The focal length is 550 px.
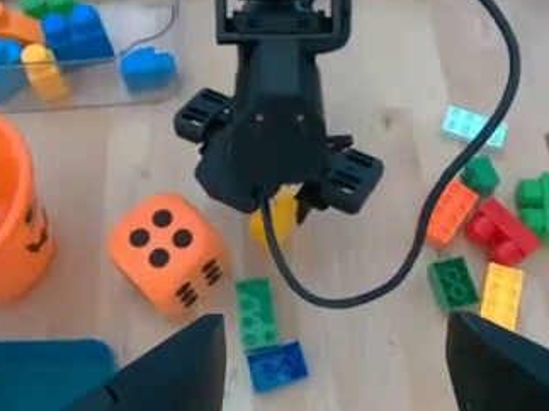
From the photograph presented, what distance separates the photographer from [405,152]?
585mm

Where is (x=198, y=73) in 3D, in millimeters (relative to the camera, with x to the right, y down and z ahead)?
(-86, -149, 635)

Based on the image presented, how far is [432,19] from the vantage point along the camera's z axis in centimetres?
66.6

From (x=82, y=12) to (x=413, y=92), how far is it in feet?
1.212

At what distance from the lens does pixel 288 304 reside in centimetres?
51.2

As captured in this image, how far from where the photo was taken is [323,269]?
52.7cm

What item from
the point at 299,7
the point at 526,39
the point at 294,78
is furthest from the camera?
the point at 526,39

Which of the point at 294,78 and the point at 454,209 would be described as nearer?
the point at 294,78

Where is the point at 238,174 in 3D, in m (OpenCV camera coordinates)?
(-0.022, -0.019, 0.344)

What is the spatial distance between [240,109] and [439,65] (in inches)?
15.26

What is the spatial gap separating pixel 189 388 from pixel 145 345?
0.444 meters

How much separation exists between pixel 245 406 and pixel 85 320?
0.556 ft

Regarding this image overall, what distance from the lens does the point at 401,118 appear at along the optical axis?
1.980ft

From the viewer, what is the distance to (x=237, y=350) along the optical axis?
1.618ft

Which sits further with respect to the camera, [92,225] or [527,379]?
[92,225]

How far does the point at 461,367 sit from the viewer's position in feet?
0.315

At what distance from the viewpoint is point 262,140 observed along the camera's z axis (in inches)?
12.78

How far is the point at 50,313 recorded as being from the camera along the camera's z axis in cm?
51.3

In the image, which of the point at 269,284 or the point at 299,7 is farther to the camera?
the point at 269,284

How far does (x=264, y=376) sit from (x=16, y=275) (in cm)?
23.0

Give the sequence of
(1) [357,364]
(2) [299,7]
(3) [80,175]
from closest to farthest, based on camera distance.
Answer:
1. (2) [299,7]
2. (1) [357,364]
3. (3) [80,175]

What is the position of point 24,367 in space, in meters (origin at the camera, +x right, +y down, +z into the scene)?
(-0.224, 0.146, 0.488)

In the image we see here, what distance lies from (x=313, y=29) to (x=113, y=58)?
303mm
